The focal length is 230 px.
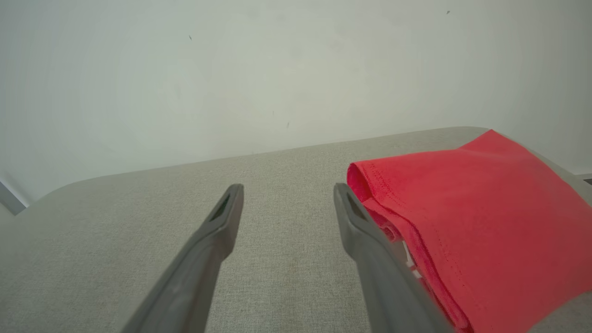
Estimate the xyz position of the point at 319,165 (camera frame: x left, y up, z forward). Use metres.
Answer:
(-0.040, -0.001, 0.385)

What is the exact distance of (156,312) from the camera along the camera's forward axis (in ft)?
0.174

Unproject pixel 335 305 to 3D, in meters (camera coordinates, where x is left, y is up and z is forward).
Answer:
(-0.036, -0.125, 0.200)

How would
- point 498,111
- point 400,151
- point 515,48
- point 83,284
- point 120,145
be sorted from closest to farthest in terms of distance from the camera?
point 83,284 → point 400,151 → point 515,48 → point 498,111 → point 120,145

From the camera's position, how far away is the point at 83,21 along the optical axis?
497 mm

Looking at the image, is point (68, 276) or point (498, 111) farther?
point (498, 111)

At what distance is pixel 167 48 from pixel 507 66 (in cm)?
80.4

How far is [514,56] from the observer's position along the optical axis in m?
0.500

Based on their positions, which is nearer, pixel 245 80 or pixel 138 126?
pixel 245 80

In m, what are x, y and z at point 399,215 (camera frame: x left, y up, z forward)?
(-0.083, -0.040, 0.181)

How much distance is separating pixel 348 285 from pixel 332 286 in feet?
0.048

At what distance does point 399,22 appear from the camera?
0.480m

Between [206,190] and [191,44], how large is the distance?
0.367 m

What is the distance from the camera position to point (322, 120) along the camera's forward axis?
603 millimetres

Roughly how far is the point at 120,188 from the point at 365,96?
0.577m

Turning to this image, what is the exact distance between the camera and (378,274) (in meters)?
0.066

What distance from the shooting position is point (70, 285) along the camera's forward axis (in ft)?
0.844

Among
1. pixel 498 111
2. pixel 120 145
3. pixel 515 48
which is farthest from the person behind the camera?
pixel 120 145

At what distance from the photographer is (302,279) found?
0.222 meters

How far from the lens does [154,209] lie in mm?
349

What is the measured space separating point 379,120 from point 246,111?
35.0cm

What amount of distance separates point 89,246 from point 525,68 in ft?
3.044

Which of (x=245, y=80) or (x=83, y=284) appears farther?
(x=245, y=80)
